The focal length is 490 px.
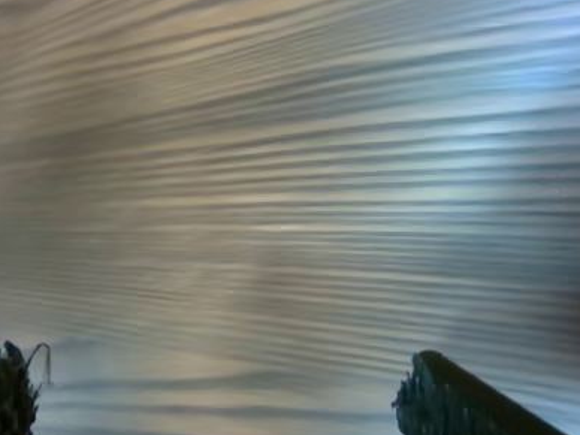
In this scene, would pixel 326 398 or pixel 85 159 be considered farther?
pixel 85 159

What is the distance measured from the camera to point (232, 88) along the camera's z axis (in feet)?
0.52

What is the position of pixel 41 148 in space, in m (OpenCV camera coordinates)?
(-0.110, -0.030, 0.202)

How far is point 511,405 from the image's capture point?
0.07 metres

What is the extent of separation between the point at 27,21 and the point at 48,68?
0.03 metres

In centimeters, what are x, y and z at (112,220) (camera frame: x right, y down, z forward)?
(-7.1, 0.1, 18.7)

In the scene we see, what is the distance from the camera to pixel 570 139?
0.12m

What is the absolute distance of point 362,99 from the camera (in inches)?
5.52

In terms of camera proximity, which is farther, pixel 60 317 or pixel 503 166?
pixel 60 317

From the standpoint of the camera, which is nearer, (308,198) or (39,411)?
(308,198)

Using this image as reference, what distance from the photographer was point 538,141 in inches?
4.86

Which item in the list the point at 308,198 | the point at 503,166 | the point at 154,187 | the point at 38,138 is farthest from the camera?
the point at 38,138

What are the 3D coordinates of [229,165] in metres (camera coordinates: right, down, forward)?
(-0.021, -0.018, 0.161)

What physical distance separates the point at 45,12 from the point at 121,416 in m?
0.17

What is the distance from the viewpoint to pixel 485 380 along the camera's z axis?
0.14m

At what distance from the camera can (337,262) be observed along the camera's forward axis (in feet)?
0.49

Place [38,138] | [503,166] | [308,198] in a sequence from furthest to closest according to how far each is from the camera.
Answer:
[38,138] > [308,198] > [503,166]

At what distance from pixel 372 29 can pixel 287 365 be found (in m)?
0.11

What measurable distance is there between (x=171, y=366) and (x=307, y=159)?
0.313 feet

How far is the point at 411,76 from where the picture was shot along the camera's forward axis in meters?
0.13

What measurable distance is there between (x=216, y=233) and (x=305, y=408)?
64 millimetres

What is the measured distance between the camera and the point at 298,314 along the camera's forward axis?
15.6cm

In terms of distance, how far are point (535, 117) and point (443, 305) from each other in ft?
0.17
